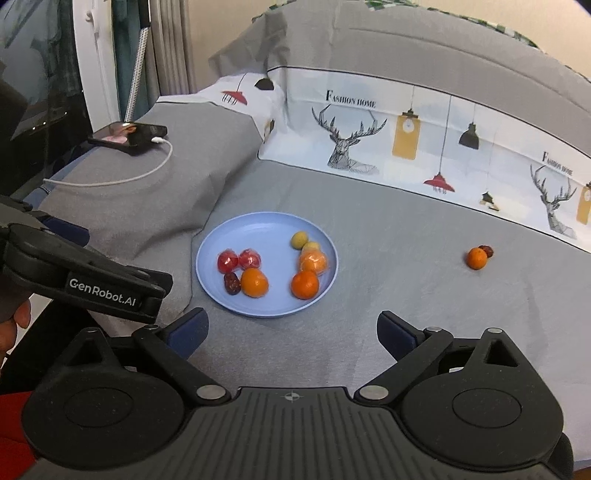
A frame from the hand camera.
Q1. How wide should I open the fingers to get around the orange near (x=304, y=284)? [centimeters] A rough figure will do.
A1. Roughly 4 centimeters.

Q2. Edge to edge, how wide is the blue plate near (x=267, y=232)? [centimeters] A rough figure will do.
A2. roughly 20 centimeters

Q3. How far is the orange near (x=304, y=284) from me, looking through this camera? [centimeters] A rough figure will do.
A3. Somewhere near 35 centimeters.

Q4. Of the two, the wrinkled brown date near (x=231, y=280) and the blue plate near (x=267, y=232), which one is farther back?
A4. The farther one is the blue plate.

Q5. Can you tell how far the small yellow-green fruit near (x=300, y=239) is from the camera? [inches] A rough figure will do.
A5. The depth is 17 inches.

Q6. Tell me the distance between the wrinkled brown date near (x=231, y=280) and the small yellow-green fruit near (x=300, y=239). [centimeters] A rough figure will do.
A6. About 13 centimeters, straight-line.

